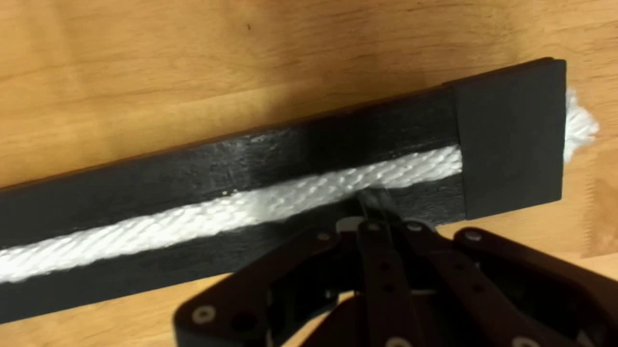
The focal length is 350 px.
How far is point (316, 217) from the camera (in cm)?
17.4
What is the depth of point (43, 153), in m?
0.213
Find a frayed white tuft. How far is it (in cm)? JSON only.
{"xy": [579, 126], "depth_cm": 17.0}
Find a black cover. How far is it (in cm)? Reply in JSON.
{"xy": [512, 140], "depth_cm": 16.6}
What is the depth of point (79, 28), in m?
0.193
